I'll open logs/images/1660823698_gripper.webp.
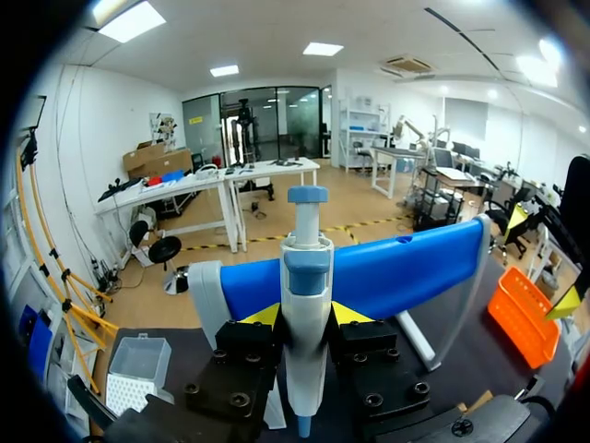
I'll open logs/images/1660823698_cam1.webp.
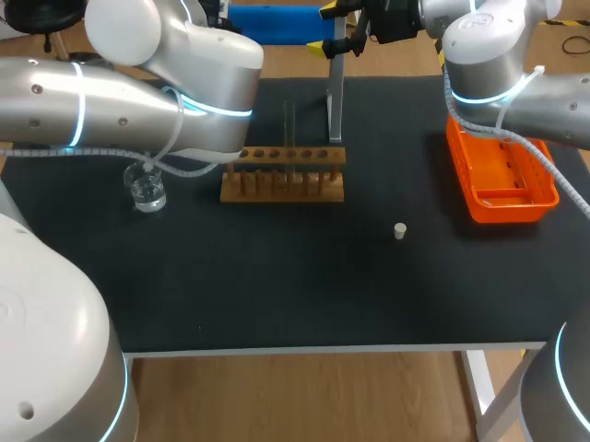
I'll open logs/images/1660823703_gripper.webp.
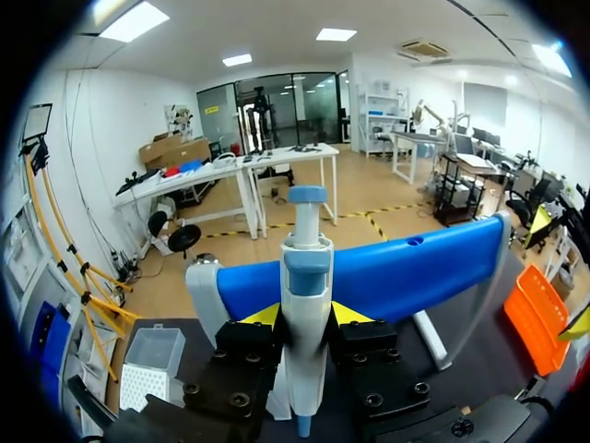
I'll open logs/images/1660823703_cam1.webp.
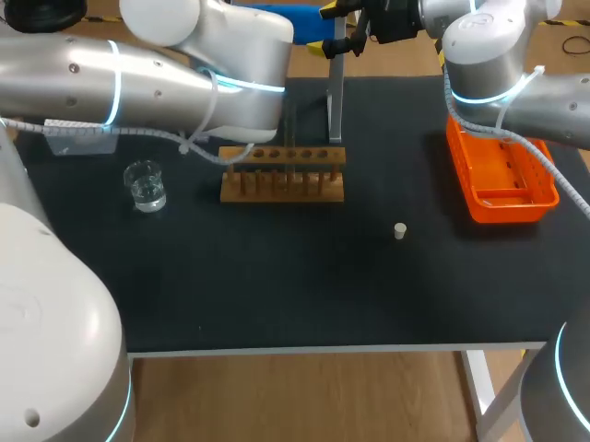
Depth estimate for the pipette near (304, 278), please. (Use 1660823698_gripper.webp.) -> Roughly 0.090 m.
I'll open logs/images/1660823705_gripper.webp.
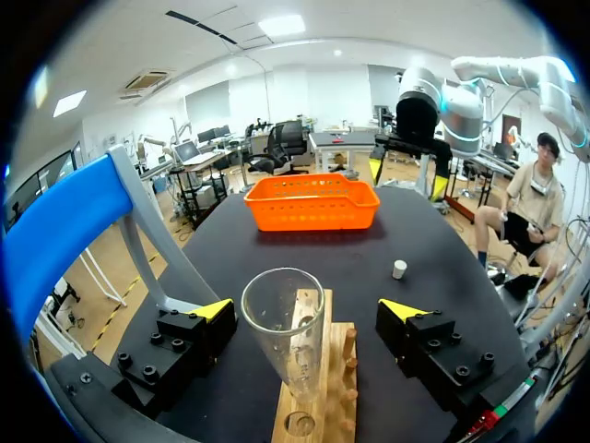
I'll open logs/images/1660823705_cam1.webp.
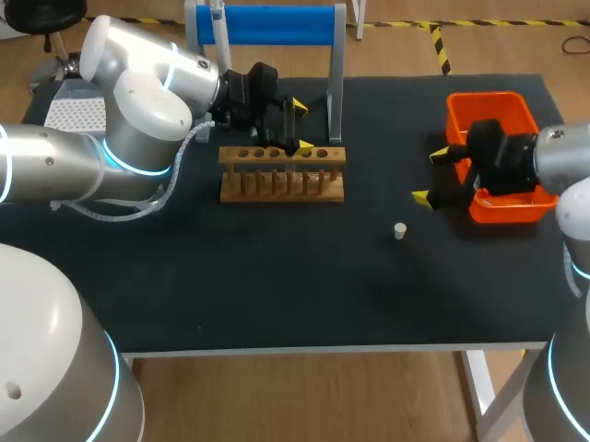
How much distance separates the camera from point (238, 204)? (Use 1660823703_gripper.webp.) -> It's roughly 2.595 m from the lens.
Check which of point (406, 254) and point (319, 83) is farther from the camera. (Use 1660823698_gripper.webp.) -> It would be point (319, 83).
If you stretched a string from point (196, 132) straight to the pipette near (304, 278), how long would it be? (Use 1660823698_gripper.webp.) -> Just about 5.976 m.
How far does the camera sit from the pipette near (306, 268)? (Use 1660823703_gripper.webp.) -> It's 0.087 m away.
